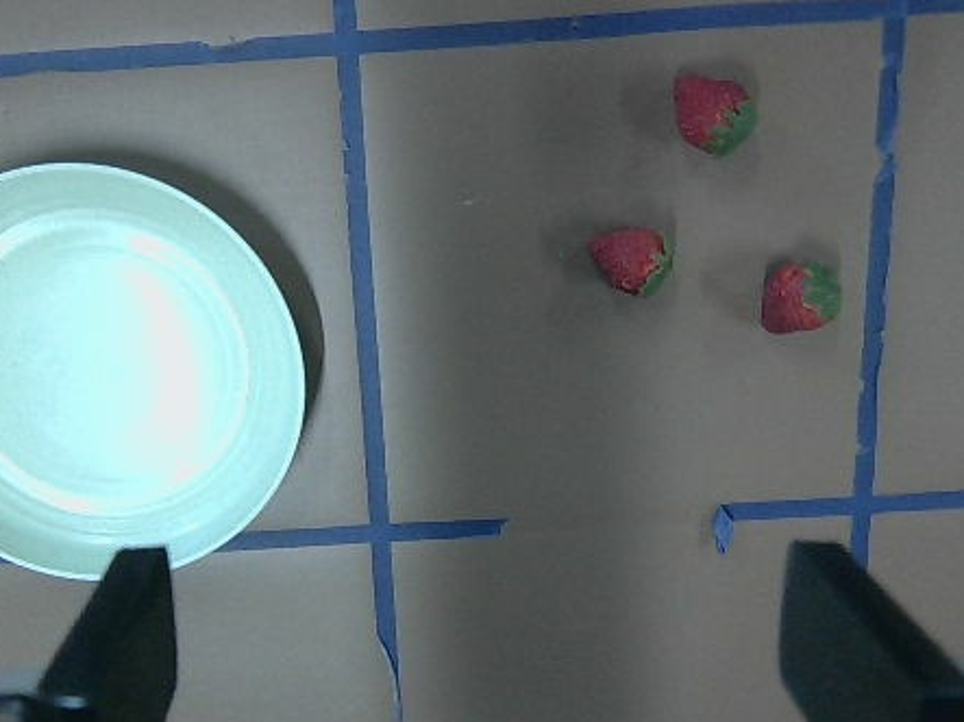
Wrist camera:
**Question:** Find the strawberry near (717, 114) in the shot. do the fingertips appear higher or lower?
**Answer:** lower

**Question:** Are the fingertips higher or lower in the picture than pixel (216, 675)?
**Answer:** higher

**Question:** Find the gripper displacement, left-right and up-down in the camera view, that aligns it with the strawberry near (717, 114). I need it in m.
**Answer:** 0.113 to the right, 0.070 up

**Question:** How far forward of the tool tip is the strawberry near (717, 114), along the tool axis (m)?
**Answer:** 0.288

